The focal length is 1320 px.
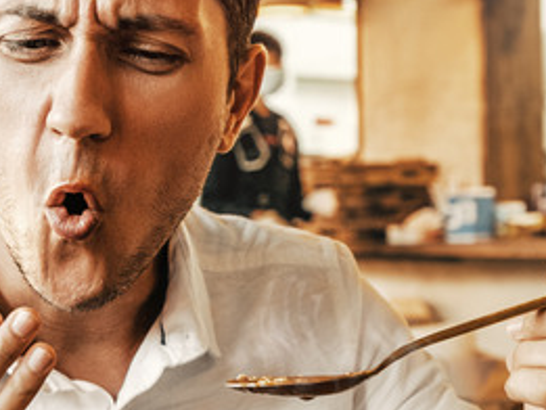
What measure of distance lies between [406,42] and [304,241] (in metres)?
5.19

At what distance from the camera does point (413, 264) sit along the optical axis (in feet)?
18.9

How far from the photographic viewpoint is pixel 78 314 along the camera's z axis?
1276 mm

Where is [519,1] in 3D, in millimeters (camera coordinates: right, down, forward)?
(1170, -970, 6389)

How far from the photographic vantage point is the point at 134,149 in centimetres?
111

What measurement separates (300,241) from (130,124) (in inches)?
16.9

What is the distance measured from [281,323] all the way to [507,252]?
382 cm

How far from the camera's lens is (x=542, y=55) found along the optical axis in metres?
6.48

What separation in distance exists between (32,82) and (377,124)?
568 centimetres

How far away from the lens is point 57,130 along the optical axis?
1.08 meters

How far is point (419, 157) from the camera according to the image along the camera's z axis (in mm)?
6478

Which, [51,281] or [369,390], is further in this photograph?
[369,390]

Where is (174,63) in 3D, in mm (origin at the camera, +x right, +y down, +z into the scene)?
(-86, -123, 1143)

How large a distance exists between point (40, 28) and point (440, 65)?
5476 millimetres

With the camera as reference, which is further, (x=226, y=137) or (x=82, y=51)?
(x=226, y=137)

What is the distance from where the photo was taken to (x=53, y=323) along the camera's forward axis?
127 centimetres

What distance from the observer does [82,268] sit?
1115mm

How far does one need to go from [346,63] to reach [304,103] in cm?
33

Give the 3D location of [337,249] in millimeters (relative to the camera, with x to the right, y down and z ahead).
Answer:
(74, 52, 1518)

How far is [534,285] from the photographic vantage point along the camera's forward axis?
5.33 metres
